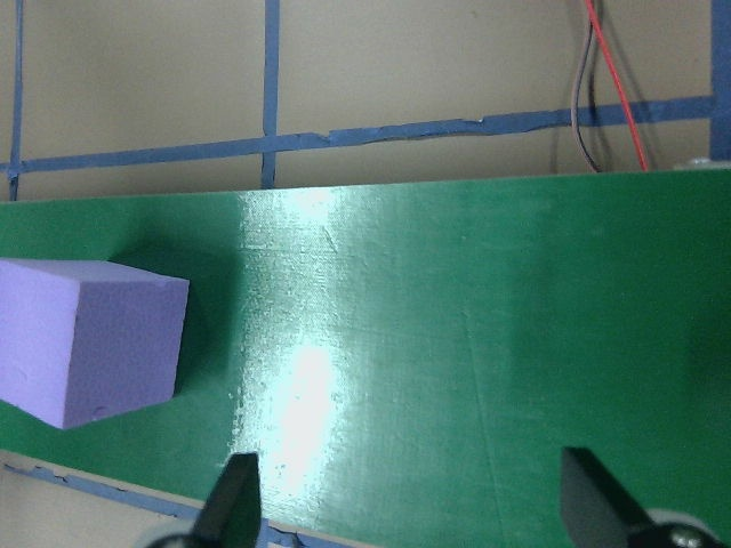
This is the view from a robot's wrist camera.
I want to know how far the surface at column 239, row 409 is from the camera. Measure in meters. 0.247 meters
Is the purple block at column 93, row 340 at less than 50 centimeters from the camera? yes
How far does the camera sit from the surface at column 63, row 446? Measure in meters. 0.294 meters
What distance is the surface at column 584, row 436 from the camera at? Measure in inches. 7.4 inches
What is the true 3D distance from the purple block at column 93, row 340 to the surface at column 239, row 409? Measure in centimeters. 7.0 centimeters
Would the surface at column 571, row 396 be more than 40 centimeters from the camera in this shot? no
